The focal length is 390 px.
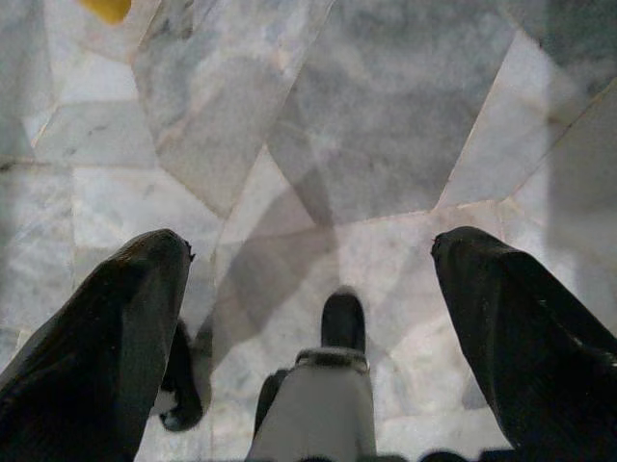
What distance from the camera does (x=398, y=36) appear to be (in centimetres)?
67.8

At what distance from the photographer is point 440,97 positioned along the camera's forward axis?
25.97 inches

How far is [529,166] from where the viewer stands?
0.634 meters

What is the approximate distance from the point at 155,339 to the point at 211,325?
2.072ft

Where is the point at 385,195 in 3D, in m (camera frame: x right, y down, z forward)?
(0.130, -0.053, 0.660)

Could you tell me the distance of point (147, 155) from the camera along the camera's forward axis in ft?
2.383

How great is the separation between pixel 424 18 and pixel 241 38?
0.328 metres

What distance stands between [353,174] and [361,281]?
181 mm

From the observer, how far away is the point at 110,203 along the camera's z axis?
2.386 ft

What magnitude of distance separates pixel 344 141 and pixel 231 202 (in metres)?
0.224

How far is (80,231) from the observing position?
730 millimetres

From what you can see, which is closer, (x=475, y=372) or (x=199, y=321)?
(x=475, y=372)

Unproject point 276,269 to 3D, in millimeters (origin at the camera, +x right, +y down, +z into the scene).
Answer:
(-55, 71, 675)

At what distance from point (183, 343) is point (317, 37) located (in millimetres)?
592

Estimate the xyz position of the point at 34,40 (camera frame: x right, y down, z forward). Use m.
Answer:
(-0.554, -0.379, 0.793)

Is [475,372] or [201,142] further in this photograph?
[201,142]

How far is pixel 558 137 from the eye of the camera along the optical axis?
2.070ft

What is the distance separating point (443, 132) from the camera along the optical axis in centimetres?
65.5

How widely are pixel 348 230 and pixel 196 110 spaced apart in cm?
35.7

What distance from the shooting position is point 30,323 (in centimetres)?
72.3
